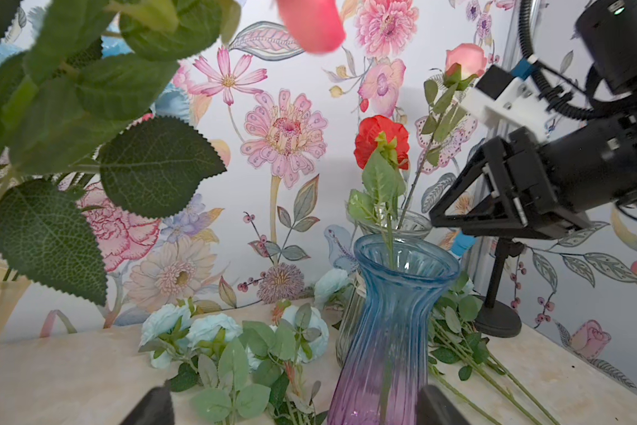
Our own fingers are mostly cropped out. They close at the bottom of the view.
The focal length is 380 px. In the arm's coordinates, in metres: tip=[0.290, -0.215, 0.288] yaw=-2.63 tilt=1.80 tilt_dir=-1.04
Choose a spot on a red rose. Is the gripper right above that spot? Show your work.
Red rose: pixel (377, 126)
Spot straight below the gripper: below the picture
Offset right in the picture ≈ 0.103 m
Offset up in the picture ≈ 0.420 m
Picture right, in the arm's axes = (cos(yaw), sin(yaw)) = (cos(-2.63), sin(-2.63)) = (-0.872, -0.490)
Picture up, in the arm's axes = (-sin(yaw), cos(yaw)) = (0.490, -0.872)
Move = offset right × picture right + offset up × picture up = 0.103 × (-0.872, -0.490) + 0.420 × (0.490, -0.872) = (0.116, -0.417) m
Target = tip + move = (0.290, -0.215) + (0.116, -0.417) = (0.406, -0.632) m
Distance to move = √(0.116² + (-0.417)²) = 0.433 m
Lined up (within 0.02 m)? 0.433 ≥ 0.02, so no
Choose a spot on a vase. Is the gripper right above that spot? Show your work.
Vase: pixel (384, 373)
Spot straight below the gripper: below the picture
Offset right in the picture ≈ 0.103 m
Offset up in the picture ≈ 0.233 m
Picture right, in the arm's axes = (cos(yaw), sin(yaw)) = (cos(-2.63), sin(-2.63)) = (-0.872, -0.490)
Picture up, in the arm's axes = (-sin(yaw), cos(yaw)) = (0.490, -0.872)
Move = offset right × picture right + offset up × picture up = 0.103 × (-0.872, -0.490) + 0.233 × (0.490, -0.872) = (0.024, -0.254) m
Target = tip + move = (0.290, -0.215) + (0.024, -0.254) = (0.314, -0.469) m
Distance to move = √(0.024² + (-0.254)²) = 0.255 m
Lined up (within 0.02 m)? 0.255 ≥ 0.02, so no
